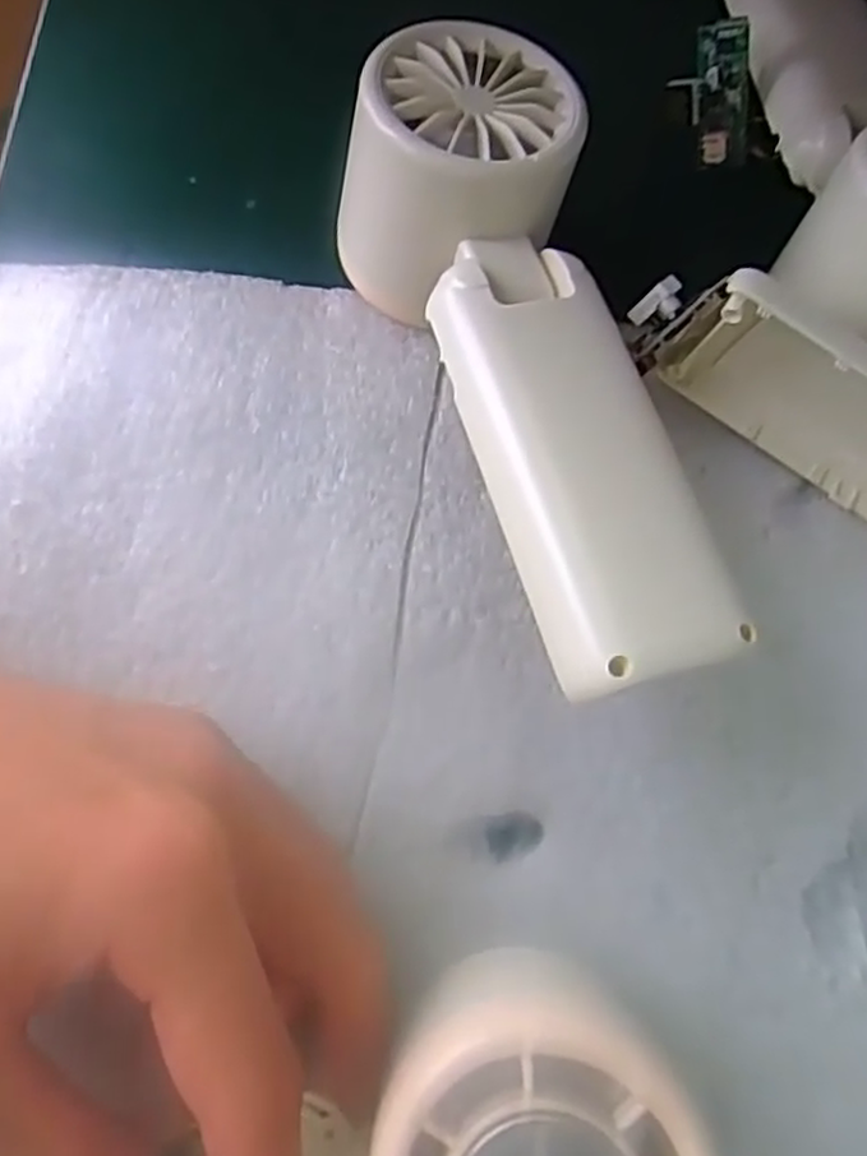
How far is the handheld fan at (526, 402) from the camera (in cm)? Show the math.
Opposite edges: (407, 26), (619, 689)
Actual size ≈ 16.6 cm
Size in pixels = √((619 − 407)² + (689 − 26)²) = 696 px
Focal length ≈ 880 px
Depth = focal length × actual size ÷ size in pixels = 880 × 16.6 ÷ 696 = 21.0 cm
